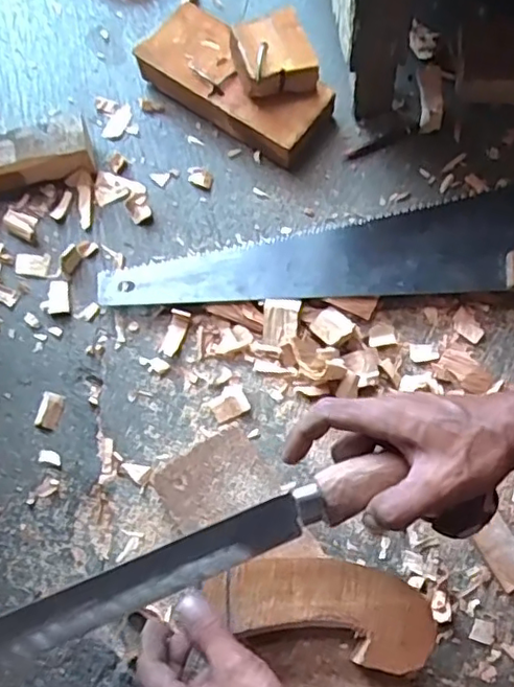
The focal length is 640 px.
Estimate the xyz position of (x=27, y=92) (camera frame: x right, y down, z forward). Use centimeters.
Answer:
(-21.6, -23.6, 65.3)

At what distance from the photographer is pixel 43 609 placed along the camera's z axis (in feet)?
1.191

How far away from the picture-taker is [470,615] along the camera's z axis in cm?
47.7

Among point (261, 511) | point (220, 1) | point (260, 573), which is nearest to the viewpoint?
point (261, 511)

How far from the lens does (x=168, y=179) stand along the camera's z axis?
61.3 centimetres

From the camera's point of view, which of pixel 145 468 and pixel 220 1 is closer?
pixel 145 468

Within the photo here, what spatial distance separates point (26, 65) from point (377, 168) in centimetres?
35.4

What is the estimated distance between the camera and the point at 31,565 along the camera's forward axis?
507 mm

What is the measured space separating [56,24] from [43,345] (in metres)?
0.332

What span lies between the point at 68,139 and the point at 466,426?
428 mm

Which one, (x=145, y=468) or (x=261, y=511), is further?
(x=145, y=468)

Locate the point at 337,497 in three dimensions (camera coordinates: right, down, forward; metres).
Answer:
(0.050, 0.095, 0.384)

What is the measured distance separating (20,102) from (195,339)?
0.296m

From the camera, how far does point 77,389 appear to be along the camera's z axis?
554 mm

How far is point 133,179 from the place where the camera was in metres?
0.614

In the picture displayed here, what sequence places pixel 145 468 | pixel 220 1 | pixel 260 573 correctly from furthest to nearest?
pixel 220 1 > pixel 145 468 > pixel 260 573

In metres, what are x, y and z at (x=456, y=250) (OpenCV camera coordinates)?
(0.174, -0.080, 0.555)

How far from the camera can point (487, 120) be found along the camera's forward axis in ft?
2.012

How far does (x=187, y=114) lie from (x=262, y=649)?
0.481 meters

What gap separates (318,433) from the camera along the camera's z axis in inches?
16.07

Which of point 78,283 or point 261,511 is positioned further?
point 78,283

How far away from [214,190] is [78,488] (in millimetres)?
292

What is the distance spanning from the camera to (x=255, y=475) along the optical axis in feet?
1.626
